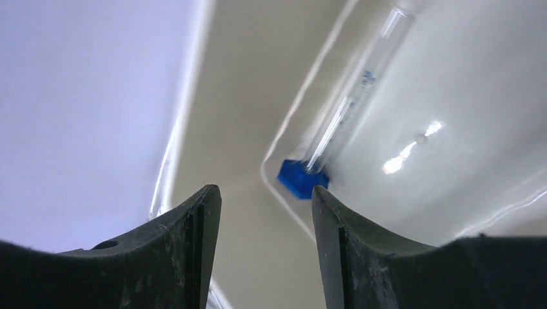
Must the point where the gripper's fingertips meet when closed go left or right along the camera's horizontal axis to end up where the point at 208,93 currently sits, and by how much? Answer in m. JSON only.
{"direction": "left", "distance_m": 0.036}

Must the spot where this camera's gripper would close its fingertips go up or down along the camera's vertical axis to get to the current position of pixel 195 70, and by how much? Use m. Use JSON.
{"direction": "up", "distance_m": 0.067}

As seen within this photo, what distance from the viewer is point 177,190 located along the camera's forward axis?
23.1 centimetres

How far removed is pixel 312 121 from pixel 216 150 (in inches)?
3.82

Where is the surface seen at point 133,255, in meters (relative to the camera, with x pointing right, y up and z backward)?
(-0.031, -0.022, -0.060)

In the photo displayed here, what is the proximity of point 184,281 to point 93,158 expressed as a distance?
44.9cm

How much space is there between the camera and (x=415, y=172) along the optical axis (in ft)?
0.75

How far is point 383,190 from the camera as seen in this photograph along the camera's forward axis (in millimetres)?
252

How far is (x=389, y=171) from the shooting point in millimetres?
243

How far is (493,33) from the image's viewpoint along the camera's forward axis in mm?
169

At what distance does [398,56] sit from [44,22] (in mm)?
307

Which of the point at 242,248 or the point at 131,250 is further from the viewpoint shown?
the point at 242,248

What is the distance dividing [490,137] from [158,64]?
1.210 feet

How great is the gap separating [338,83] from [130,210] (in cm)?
65.6

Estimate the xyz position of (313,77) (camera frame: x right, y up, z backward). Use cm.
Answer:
(3.1, 6.4, -22.6)

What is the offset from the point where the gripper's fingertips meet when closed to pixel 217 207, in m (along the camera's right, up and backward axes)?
(-0.024, -0.007, 0.010)

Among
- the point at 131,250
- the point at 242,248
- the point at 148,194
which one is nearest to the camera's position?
the point at 131,250

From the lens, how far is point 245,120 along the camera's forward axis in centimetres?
21.9

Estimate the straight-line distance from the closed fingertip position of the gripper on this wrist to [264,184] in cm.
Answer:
14.8

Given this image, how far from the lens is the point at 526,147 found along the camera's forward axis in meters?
0.17

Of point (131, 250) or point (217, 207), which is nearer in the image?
point (131, 250)

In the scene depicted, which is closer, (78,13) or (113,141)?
(78,13)

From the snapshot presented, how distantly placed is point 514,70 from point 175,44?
0.35 metres

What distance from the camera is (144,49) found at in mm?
340

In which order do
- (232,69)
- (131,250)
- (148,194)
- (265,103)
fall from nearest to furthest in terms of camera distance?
1. (131,250)
2. (232,69)
3. (265,103)
4. (148,194)

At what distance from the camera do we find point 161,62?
373 millimetres

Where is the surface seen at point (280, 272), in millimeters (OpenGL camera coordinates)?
(5, -103, -247)
